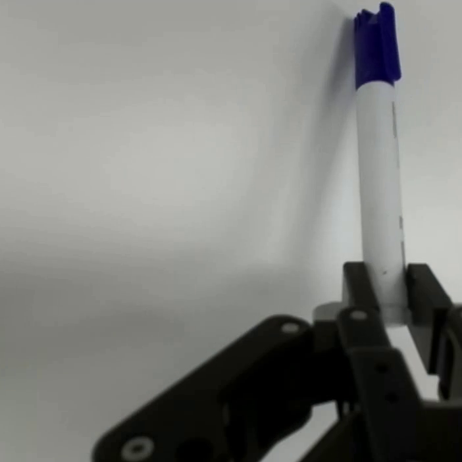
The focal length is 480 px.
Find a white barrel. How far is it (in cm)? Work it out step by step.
Location: (378, 164)
Edge pixels: (361, 204), (401, 202)
Apparent size = √((401 − 361)² + (204 − 202)²) = 40 px
True size ≈ 1.4 cm
Distance from the camera = focal length × true size / apparent size = 480 × 1.4 / 40 = 16.8 cm
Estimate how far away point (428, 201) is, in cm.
23.0
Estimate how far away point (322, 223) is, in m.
0.203
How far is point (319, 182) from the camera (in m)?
0.201
